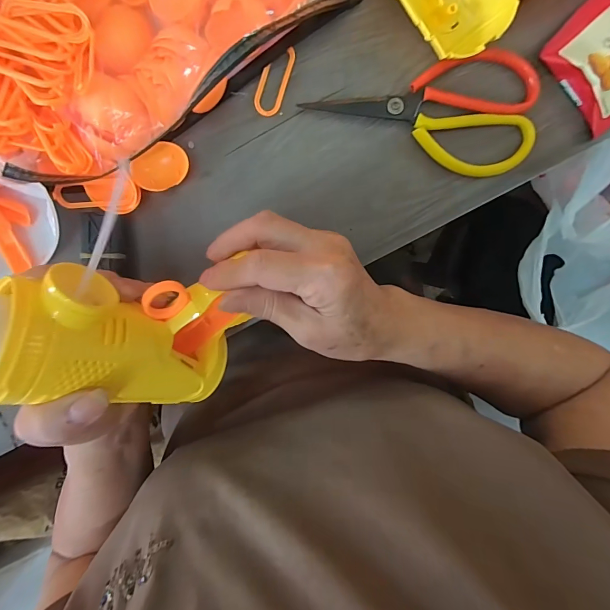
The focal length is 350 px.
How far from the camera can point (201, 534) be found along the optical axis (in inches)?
7.88

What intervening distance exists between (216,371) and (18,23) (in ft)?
0.855

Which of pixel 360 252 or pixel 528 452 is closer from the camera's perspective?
pixel 528 452

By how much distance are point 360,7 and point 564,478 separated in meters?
0.325

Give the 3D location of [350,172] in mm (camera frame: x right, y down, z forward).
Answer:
(36, -107, 276)

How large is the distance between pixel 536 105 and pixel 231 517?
1.163ft

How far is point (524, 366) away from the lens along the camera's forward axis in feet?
0.827

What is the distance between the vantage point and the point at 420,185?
0.279 meters

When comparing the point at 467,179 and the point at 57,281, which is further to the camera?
the point at 467,179

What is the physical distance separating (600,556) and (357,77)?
0.308 metres

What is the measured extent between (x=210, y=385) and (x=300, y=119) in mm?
209

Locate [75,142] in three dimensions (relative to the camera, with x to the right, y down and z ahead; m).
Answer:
(-0.163, -0.116, 0.231)

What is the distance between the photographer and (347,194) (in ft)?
0.925

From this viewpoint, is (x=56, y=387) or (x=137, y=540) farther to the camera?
(x=137, y=540)

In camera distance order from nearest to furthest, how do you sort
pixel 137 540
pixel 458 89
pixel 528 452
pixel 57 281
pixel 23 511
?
1. pixel 57 281
2. pixel 528 452
3. pixel 137 540
4. pixel 458 89
5. pixel 23 511

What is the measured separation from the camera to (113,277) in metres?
0.188

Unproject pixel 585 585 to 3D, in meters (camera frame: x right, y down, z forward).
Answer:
(0.107, 0.107, 0.152)

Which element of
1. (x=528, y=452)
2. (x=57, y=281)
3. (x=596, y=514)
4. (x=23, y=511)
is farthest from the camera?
(x=23, y=511)

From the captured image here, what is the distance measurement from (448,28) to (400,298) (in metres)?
0.209

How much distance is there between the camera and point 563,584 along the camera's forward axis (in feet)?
0.503

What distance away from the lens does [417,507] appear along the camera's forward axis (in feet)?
0.588

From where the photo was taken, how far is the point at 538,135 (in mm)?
274

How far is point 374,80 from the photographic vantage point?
26.7 cm
